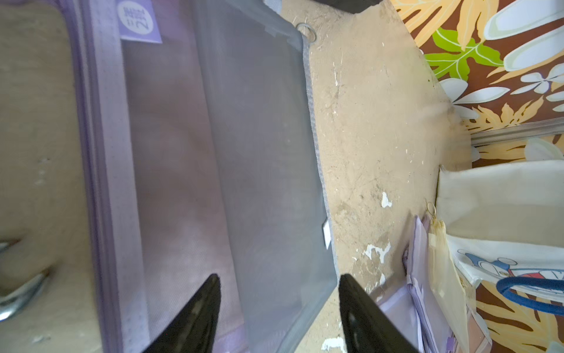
How far is the surface at (70, 106) away from the grey pouch at (268, 152)?
(A) 58 mm (B) 29 mm (C) 231 mm (D) 116 mm
(D)
So how far is the surface at (274, 291) from the surface at (507, 36)?
(A) 1091 mm (B) 594 mm (C) 176 mm (D) 324 mm
(B)
If you stretched a string from the surface at (201, 69) straight to the surface at (324, 89), how long would it be?
(A) 286 mm (B) 131 mm (C) 60 mm
(B)
How much distance lies between the surface at (73, 189) and the surface at (255, 44), point to point?
(A) 267 mm (B) 84 mm (C) 150 mm (D) 477 mm
(C)
What's the depth to the grey pouch at (268, 152)?
(A) 164 mm (B) 307 mm
(A)
The surface at (274, 291) is how far from the camera?
(A) 159 mm (B) 231 mm
(A)
